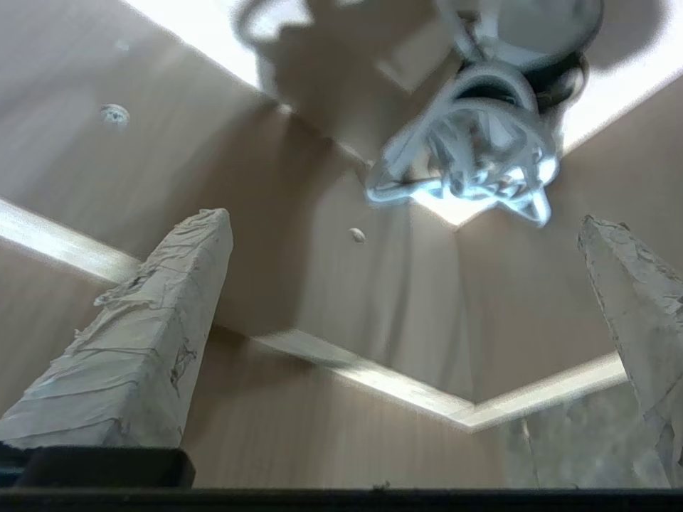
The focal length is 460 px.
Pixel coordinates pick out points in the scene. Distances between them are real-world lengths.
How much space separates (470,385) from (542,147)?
0.115m

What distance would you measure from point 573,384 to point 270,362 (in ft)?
0.414

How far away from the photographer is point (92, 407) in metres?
0.072

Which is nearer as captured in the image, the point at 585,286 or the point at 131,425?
the point at 131,425

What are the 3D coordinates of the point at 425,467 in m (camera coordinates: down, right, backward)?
(0.094, 0.037, -0.200)

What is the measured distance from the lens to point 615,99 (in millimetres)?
214

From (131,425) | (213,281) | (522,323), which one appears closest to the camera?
(131,425)

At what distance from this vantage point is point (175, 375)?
0.290 feet

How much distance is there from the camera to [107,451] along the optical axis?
6.5cm

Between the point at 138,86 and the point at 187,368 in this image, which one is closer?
the point at 187,368

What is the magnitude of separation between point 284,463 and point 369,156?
0.531 feet

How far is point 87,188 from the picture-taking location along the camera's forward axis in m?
0.160

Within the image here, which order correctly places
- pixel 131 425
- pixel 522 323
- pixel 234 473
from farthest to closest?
pixel 522 323 → pixel 234 473 → pixel 131 425

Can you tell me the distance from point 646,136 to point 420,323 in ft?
0.445

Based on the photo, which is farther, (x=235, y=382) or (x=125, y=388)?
(x=235, y=382)

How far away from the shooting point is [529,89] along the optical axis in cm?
17.5

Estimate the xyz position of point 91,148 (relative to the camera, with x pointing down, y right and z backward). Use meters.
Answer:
(-0.038, -0.088, -0.167)

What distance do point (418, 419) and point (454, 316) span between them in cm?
5.7

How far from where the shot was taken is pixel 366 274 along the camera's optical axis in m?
0.217

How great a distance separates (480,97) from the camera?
0.586 feet

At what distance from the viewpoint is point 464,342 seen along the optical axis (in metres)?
0.231

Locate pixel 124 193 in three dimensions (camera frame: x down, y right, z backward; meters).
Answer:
(-0.022, -0.077, -0.167)

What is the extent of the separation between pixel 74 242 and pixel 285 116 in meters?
0.120
